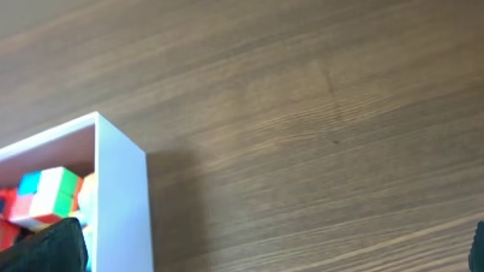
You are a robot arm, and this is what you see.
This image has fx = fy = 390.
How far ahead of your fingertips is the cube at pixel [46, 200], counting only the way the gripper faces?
235mm
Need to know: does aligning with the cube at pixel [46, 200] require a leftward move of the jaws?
yes
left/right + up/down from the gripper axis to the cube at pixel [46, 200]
left 237mm and down 185mm
